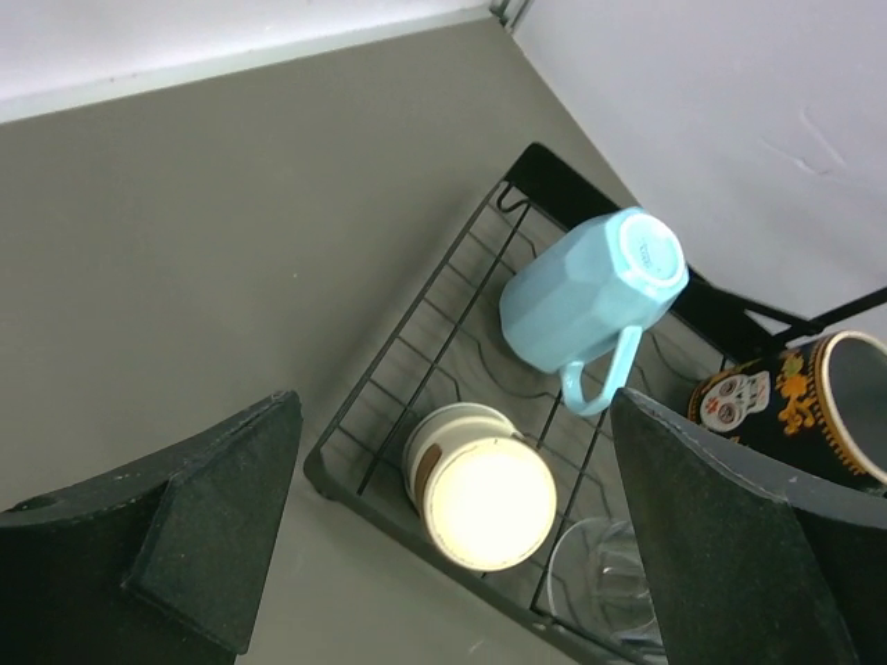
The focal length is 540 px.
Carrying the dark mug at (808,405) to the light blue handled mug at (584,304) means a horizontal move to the left in the frame.
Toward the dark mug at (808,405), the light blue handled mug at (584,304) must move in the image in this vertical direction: down.
